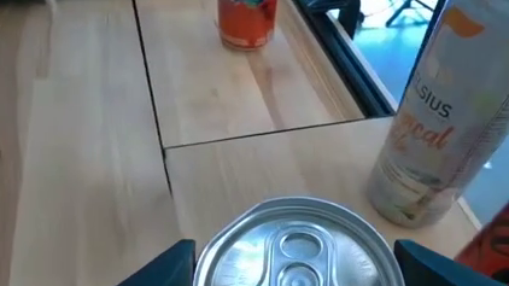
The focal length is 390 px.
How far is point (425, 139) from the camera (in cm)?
20.8
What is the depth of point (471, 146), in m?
0.20
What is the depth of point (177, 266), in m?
0.08
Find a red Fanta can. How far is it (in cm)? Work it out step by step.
Position in the image: (238, 19)
Opposite edges: (218, 10), (275, 10)
Apparent size = 275 - 218 = 57 px
Real size ≈ 6.2 cm
Distance from the camera = focal length × real size / apparent size = 390 × 6.2 / 57 = 42.4 cm
